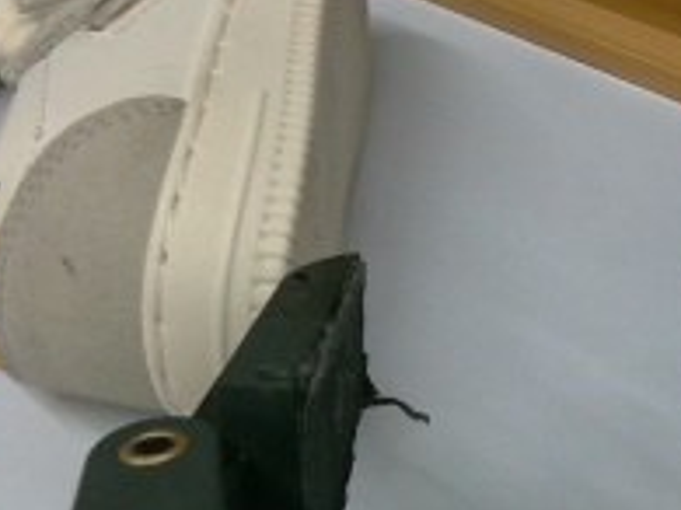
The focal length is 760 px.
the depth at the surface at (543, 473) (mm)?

147 mm

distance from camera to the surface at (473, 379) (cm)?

16.5 cm

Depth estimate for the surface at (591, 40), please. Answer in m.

0.236 m

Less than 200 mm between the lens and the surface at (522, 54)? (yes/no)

no

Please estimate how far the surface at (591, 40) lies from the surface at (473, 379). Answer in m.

0.131 m

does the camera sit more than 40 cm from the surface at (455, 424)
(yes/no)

no

